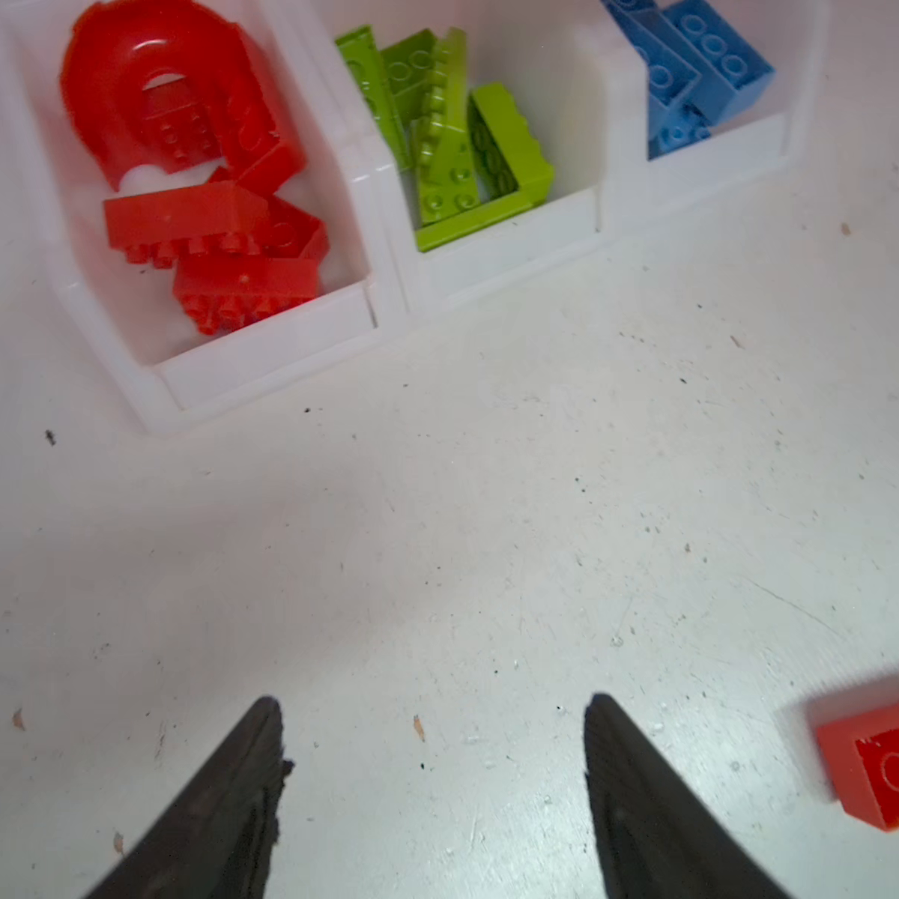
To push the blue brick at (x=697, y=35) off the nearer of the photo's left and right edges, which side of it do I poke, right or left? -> Left.
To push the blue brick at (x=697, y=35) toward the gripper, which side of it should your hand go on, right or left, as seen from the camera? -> Right.
